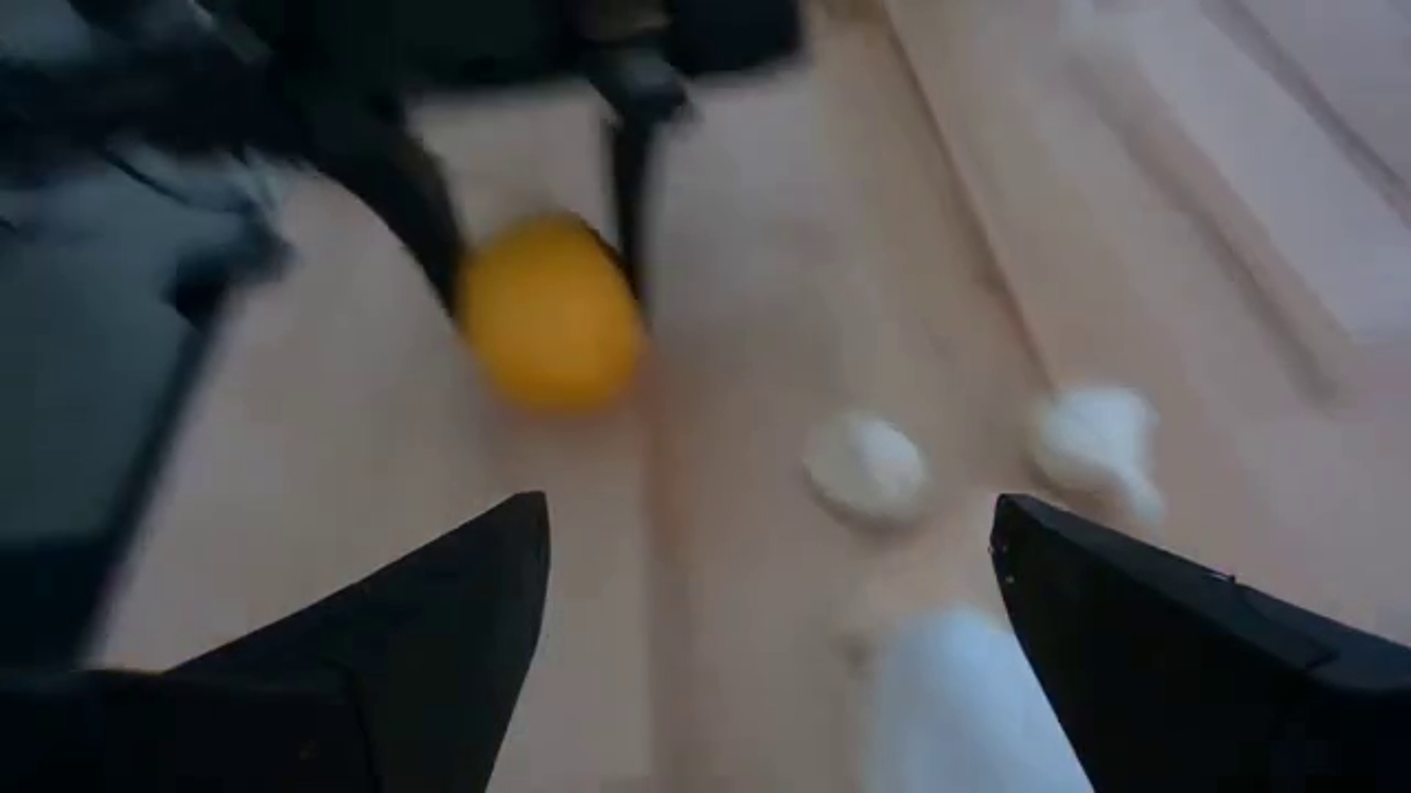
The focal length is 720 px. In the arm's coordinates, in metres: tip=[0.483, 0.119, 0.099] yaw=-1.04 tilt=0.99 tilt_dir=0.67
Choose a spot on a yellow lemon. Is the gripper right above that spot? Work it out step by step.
Yellow lemon: at (552, 320)
Going straight down, the gripper lands at: (829, 685)
Offset right in the picture ≈ -0.073 m
Offset up in the picture ≈ 0.099 m
Picture right, in the arm's axes = (cos(yaw), sin(yaw)) = (cos(-1.04), sin(-1.04)) = (0.506, -0.862)
Picture up, in the arm's axes = (-sin(yaw), cos(yaw)) = (0.862, 0.506)
Move = offset right × picture right + offset up × picture up = -0.073 × (0.506, -0.862) + 0.099 × (0.862, 0.506) = (0.048, 0.113) m
Goal = tip + move = (0.483, 0.119) + (0.048, 0.113) = (0.531, 0.232) m
Length of the move = √(0.048² + 0.113²) = 0.123 m
Lined up (within 0.02 m)? 0.123 ≥ 0.02, so no
